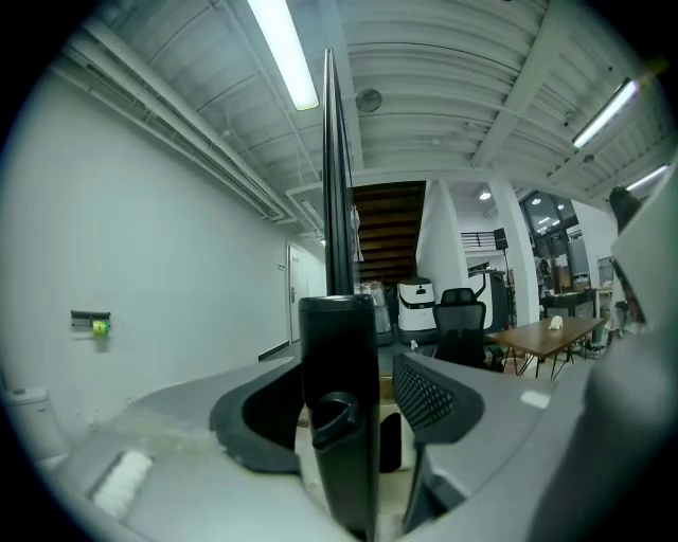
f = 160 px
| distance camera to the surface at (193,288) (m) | 1.183 |
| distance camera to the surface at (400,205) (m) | 2.330 |
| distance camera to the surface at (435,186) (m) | 1.982 |
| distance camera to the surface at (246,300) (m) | 1.879 |
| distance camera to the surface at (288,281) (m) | 2.902 |
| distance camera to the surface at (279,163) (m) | 1.747 |
